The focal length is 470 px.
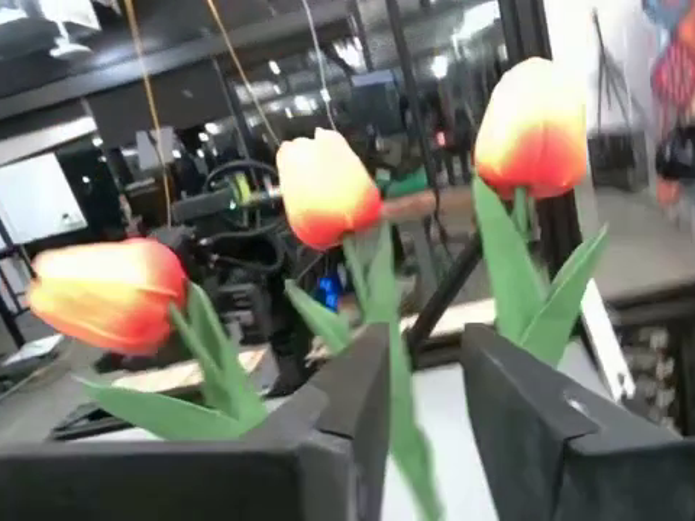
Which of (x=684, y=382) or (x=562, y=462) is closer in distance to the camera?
(x=562, y=462)

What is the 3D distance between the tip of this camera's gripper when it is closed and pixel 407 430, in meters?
0.083

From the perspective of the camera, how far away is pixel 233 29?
13.559 ft

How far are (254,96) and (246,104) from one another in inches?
3.95

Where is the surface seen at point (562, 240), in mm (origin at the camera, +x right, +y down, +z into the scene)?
(244, -22, 514)

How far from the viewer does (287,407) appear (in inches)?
2.70

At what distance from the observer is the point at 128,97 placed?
4.206 meters

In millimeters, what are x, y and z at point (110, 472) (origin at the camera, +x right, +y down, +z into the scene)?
(-18, 16, 37)

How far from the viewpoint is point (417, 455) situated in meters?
0.181

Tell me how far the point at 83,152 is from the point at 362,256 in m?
4.760

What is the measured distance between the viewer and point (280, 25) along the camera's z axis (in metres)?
4.127

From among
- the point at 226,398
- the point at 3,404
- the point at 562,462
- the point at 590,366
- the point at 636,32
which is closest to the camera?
the point at 562,462

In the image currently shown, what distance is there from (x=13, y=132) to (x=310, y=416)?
16.670 ft

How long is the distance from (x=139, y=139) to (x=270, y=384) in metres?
4.183

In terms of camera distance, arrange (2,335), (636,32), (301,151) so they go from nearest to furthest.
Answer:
1. (301,151)
2. (636,32)
3. (2,335)

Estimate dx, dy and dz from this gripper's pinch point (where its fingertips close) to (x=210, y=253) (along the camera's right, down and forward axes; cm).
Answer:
(-15.1, -2.6, 36.0)

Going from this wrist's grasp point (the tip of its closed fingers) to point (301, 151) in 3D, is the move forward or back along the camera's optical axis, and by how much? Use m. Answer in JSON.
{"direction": "forward", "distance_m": 0.079}

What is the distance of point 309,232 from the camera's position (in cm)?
18.3

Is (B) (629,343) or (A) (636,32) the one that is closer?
(B) (629,343)

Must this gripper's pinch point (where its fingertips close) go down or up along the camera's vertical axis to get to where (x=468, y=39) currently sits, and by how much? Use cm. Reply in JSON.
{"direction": "up", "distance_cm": 188.8}

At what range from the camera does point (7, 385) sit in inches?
150.04

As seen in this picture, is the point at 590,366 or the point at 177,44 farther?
the point at 177,44

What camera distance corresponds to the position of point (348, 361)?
85 mm

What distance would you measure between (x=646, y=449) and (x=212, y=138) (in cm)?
457.6

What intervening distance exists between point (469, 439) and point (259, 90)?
4229mm

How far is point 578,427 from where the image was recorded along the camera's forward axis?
58mm

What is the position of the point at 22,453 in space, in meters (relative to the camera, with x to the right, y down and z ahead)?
(-0.025, 0.015, 0.037)
